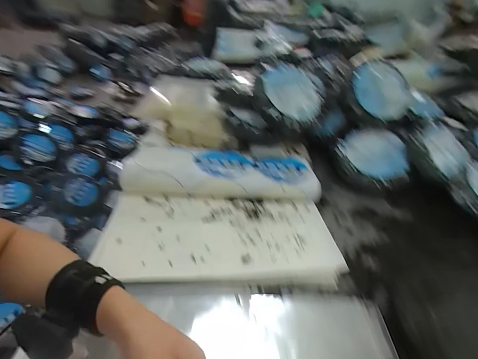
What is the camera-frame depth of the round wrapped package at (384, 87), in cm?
66.1
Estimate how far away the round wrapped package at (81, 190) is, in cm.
118.0
